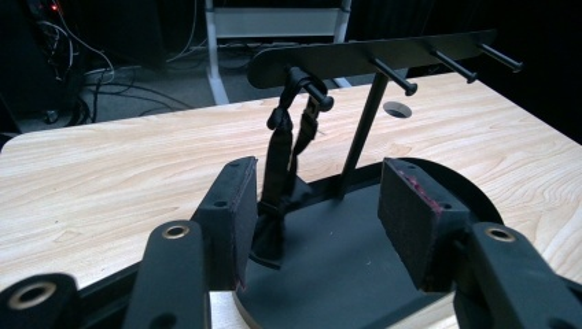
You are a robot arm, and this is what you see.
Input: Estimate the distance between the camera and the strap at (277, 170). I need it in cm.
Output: around 20.3 centimeters
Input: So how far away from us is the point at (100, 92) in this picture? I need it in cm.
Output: around 148.8 centimeters
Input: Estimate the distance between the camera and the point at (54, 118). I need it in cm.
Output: around 132.5 centimeters
